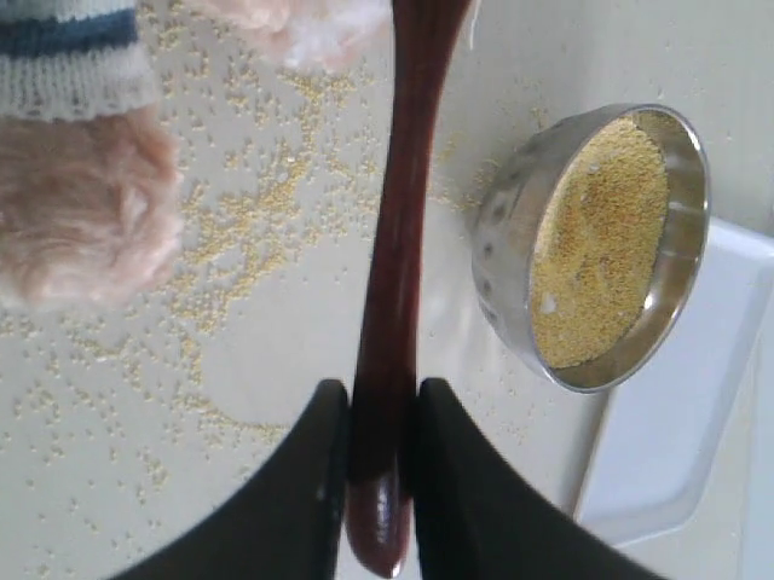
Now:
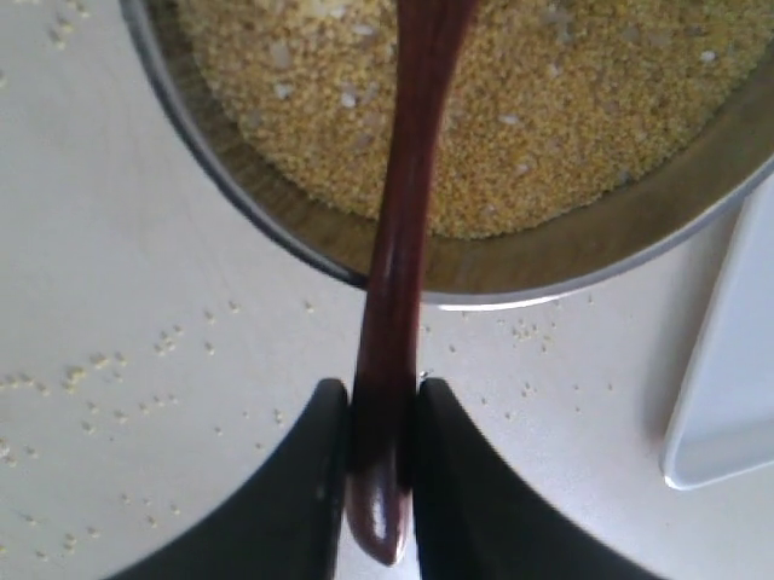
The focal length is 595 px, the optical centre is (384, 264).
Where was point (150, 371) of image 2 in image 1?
hidden
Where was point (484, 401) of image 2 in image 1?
hidden
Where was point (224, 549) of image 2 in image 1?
on the gripper
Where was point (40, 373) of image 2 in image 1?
hidden
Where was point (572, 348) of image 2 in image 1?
[535, 445]
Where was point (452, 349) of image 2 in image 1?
hidden
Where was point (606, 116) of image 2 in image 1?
[584, 316]
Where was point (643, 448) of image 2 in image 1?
hidden
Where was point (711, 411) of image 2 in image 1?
[600, 501]
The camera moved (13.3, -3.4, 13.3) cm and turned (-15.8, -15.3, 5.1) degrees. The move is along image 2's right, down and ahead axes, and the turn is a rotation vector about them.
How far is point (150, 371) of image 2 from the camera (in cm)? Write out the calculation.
In image 1: hidden, so can't triangulate
Estimated depth ~ 16.9 cm
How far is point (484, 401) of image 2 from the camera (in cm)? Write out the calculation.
In image 1: hidden, so can't triangulate
Estimated depth ~ 22.7 cm
